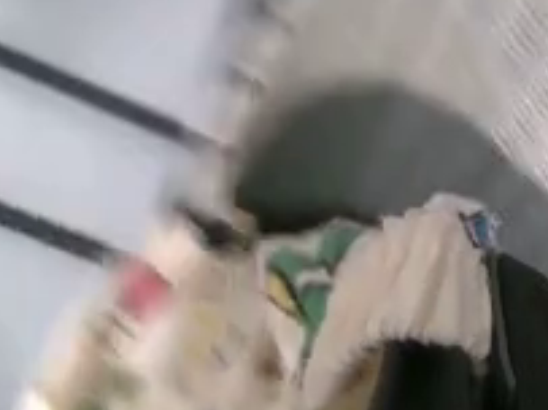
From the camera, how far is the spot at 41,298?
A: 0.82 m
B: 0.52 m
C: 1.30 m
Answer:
A
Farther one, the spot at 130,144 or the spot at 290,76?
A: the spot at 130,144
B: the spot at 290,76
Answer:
A
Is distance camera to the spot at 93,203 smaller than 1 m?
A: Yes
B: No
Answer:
A
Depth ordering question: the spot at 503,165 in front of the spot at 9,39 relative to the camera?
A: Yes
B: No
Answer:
A
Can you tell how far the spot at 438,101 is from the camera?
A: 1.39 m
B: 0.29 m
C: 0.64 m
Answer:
C
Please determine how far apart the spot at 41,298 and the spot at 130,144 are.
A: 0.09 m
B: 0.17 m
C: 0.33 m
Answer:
B
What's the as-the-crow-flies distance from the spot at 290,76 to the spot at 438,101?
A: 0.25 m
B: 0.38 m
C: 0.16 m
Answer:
C
